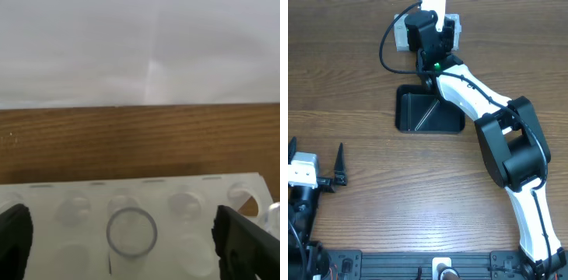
left/right distance from the fingertips to the rack near <69, 209>
Round it. Answer: 0.03 m left
What's the along-axis gap between the gripper tips and the rack near <69, 209>? Round it. Answer: 0.02 m
